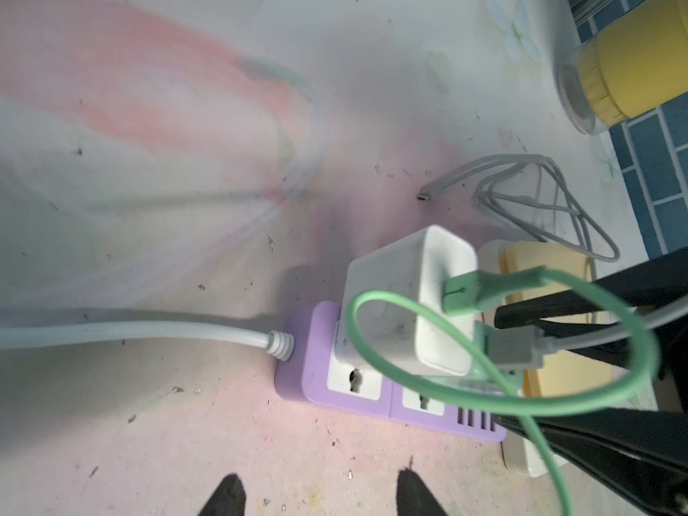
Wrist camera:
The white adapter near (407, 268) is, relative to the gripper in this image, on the right.
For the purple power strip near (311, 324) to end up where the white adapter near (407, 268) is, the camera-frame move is 4.0 centimetres right, 2.5 centimetres up and 3.3 centimetres back.
